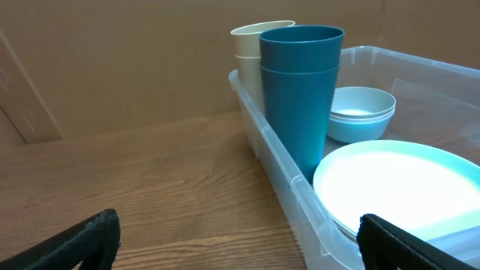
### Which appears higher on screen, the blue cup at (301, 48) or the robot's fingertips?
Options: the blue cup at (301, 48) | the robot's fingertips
the blue cup at (301, 48)

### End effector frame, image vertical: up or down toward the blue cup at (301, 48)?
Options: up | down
up

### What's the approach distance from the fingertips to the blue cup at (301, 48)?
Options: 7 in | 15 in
7 in

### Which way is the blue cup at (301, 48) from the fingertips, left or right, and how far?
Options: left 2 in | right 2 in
right 2 in

